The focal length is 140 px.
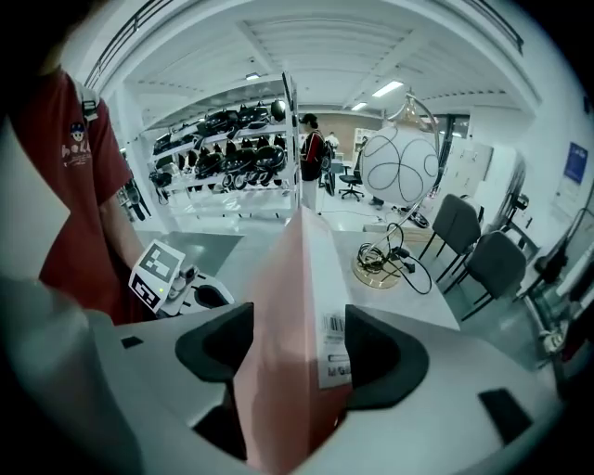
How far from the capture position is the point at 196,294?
0.195 metres

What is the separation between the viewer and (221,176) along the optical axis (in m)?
1.315

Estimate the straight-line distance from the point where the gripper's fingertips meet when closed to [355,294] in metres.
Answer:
0.281

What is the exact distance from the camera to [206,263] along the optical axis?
139.8 cm

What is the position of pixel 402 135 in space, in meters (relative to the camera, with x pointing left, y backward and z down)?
(-0.140, -0.141, -0.137)

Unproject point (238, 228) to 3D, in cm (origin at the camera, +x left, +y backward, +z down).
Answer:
(94.4, -207.5, -10.9)

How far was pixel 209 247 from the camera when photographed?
1599mm

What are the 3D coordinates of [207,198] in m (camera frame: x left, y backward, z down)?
(1.488, -1.983, -0.608)

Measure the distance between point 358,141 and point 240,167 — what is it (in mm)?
5727

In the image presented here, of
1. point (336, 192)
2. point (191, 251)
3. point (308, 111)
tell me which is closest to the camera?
point (191, 251)

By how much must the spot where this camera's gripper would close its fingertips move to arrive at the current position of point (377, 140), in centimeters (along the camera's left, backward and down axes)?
(-12.3, -6.4, -19.6)

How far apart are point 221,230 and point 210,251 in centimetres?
58.8

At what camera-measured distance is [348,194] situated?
345.9 cm

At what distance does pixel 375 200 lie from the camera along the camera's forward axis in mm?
3098

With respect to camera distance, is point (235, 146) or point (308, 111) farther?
point (308, 111)

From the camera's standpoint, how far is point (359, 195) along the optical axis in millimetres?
3393

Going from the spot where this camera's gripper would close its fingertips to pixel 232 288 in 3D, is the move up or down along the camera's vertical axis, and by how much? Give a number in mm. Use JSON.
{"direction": "down", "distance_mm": 91}

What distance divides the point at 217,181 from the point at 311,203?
4.860 feet

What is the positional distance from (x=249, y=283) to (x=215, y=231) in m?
2.036

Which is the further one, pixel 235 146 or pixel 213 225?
pixel 213 225

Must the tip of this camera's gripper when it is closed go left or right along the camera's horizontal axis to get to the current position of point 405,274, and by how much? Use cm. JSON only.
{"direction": "right", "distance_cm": 32.1}

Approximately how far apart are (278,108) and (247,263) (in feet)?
5.864

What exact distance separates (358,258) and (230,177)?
1.351 m

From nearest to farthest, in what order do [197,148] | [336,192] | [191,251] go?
[197,148]
[191,251]
[336,192]

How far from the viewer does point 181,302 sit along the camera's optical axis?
16.9 centimetres

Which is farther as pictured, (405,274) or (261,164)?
(261,164)

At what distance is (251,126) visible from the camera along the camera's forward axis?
3.087ft
